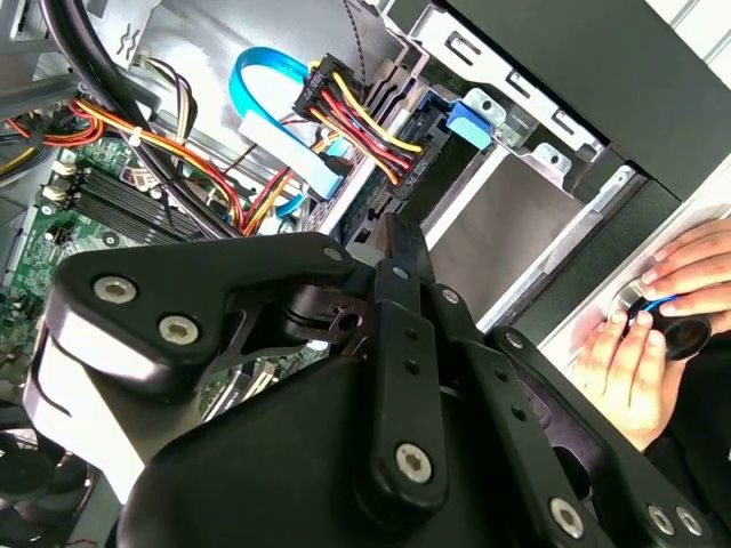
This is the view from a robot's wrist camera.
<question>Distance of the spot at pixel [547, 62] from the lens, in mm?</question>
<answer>about 143 millimeters</answer>
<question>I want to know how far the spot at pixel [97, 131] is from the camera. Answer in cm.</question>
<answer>about 26.2 centimeters</answer>
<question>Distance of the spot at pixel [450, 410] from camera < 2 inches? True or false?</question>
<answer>false</answer>
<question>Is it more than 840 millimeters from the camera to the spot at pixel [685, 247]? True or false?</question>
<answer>false</answer>
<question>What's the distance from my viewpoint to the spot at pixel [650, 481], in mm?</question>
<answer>about 88 millimeters</answer>
